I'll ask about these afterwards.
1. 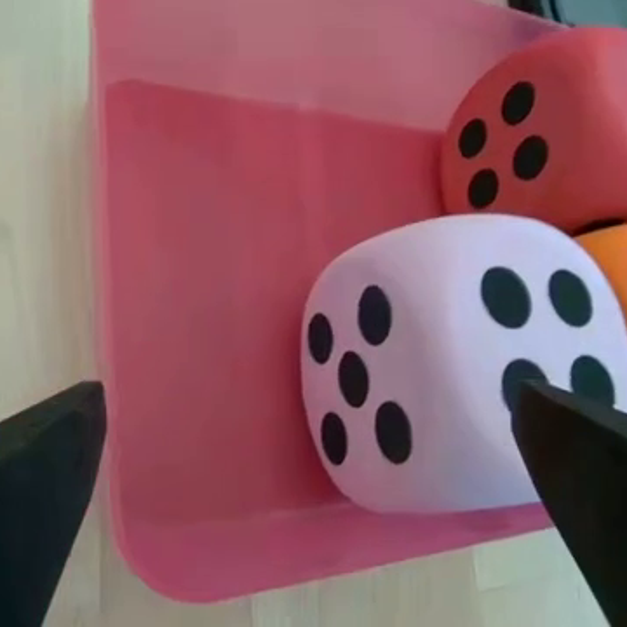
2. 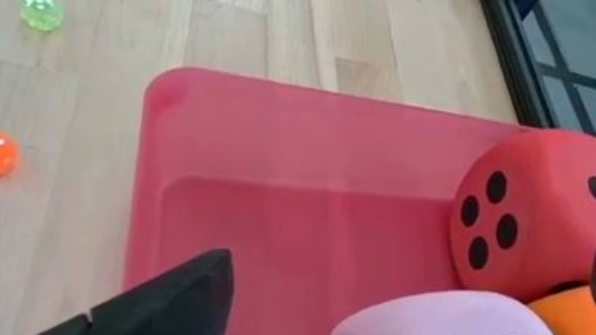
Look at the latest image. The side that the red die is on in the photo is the right.
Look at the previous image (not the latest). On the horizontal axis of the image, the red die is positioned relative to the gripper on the right.
